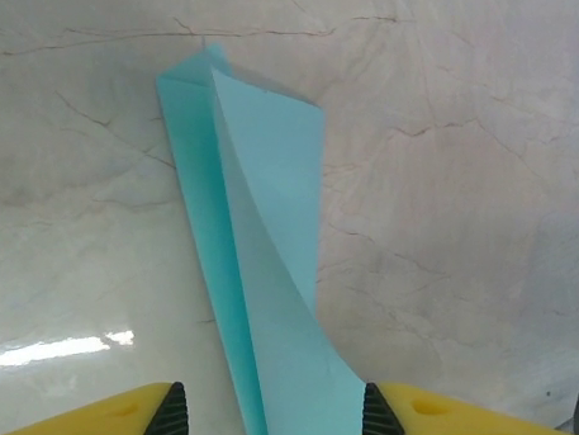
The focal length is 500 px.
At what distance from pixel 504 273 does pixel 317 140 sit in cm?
19.2

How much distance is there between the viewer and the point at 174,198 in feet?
0.532

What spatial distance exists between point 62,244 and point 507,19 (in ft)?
0.802

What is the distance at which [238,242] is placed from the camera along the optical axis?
16.9 cm

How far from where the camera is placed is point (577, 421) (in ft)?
0.525

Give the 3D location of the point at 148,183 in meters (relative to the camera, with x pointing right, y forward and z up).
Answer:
(-0.044, 0.155, 0.011)

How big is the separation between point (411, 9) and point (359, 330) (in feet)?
0.481

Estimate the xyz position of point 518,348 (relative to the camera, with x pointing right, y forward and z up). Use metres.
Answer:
(0.165, 0.363, -0.094)

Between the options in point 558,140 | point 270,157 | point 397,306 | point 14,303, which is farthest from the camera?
point 558,140

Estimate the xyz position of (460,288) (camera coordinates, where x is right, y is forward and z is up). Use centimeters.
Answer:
(9.9, 29.2, -4.1)

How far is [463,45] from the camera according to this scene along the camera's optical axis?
0.244 metres

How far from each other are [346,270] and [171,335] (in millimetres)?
86

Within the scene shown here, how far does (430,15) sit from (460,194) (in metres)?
0.095

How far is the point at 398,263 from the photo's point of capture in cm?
24.8

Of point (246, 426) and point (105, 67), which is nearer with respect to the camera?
point (105, 67)

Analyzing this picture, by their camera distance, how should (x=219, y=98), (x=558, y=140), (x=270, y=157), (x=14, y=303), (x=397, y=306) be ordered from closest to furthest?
(x=14, y=303)
(x=219, y=98)
(x=270, y=157)
(x=397, y=306)
(x=558, y=140)

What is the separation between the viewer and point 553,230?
356mm

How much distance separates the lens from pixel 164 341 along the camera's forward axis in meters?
0.171

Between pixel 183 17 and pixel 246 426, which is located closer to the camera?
pixel 183 17

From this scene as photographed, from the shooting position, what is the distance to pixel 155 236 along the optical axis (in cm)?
16.1

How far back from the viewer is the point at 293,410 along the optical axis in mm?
170

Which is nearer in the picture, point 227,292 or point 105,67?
point 105,67

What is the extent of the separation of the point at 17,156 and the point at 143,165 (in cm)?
3.6
